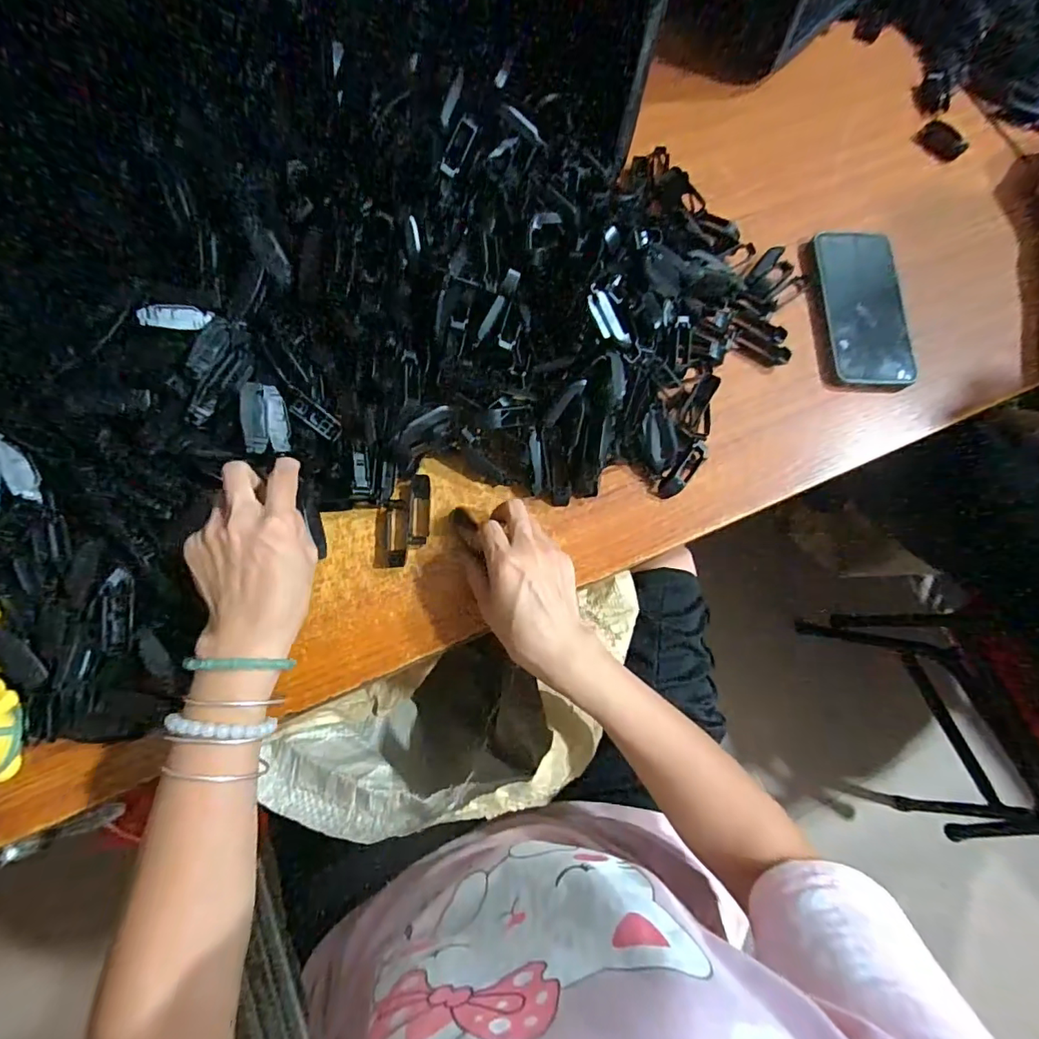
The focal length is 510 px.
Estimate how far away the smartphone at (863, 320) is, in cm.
49.1
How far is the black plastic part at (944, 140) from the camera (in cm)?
55.3
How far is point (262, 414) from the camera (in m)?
0.363
